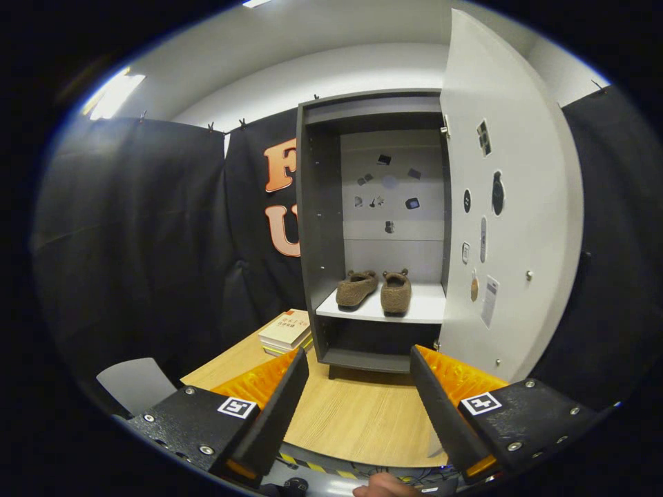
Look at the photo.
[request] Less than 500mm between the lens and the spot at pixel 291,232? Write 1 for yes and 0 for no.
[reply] 0
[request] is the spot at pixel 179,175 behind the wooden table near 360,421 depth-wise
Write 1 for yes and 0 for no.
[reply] 1
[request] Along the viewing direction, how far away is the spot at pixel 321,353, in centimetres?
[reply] 57.7cm.
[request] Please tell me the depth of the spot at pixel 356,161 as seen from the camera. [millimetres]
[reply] 710mm.
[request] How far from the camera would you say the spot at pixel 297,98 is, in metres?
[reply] 1.044m.
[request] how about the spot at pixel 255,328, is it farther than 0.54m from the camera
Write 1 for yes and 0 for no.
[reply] 1
